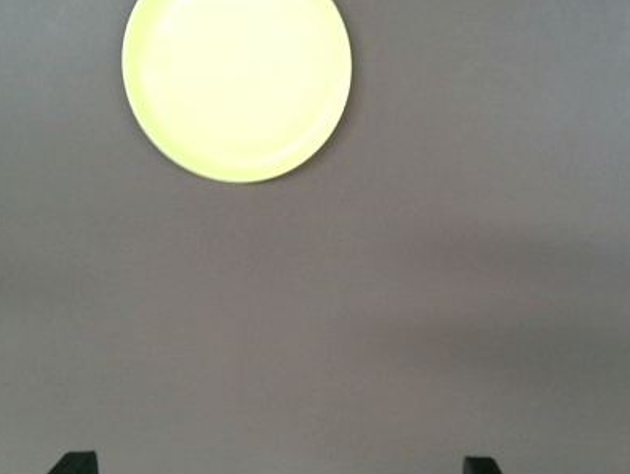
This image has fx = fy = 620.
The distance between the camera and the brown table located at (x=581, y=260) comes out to 21.8 inches.
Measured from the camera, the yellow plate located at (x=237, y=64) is 20.3 inches away.
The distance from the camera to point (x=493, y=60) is 20.3 inches.
